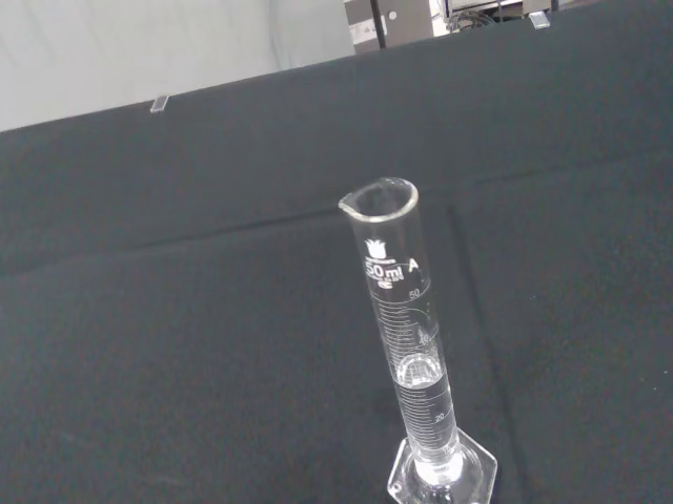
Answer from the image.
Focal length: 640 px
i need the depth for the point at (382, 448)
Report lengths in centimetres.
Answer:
Its depth is about 39.2 centimetres.
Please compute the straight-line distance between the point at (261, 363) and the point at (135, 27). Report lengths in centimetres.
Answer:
I'd say 161.4 centimetres.
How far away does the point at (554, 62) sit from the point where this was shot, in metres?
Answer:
About 0.721 metres.
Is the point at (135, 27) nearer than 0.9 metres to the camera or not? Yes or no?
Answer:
No
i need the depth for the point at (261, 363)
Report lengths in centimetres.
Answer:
Roughly 46.8 centimetres.
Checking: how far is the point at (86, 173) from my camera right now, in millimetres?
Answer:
Roughly 759 millimetres.
